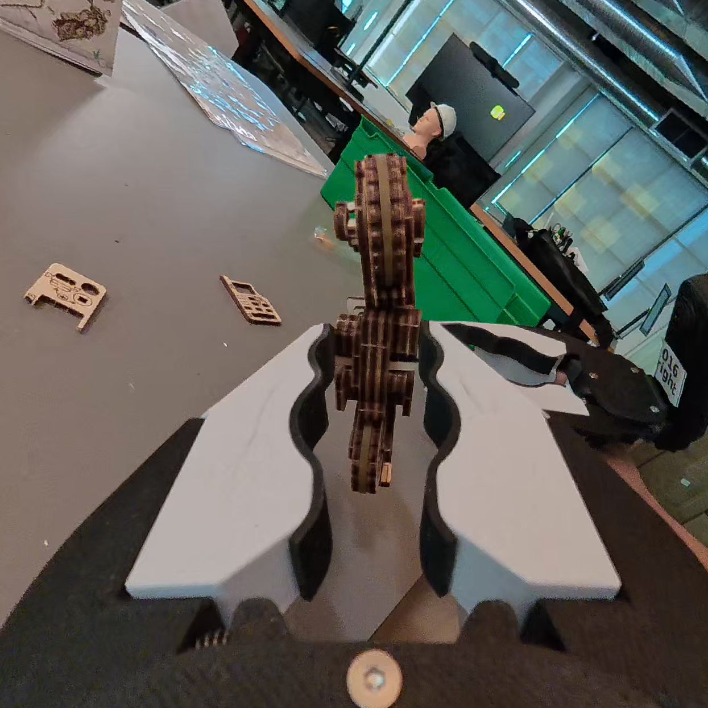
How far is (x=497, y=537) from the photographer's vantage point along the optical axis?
0.068 metres

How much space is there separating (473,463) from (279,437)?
0.121 feet

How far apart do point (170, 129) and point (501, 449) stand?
422 millimetres

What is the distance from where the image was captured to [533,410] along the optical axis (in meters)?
0.093

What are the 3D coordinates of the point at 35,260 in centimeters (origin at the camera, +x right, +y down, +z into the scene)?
(-13.3, -3.8, 20.5)

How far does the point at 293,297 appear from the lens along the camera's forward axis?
34.4cm

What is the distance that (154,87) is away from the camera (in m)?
0.451

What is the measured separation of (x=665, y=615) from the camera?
0.056 meters

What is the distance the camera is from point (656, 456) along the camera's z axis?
3780 millimetres

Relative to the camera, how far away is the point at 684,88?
13.708ft

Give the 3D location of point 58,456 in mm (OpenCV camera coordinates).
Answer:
(-94, 34, 153)

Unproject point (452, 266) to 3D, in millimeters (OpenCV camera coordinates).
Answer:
(109, -91, 488)

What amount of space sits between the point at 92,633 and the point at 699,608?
7.9 centimetres

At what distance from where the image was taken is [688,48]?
399.6cm

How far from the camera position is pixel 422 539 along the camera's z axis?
3.11 inches
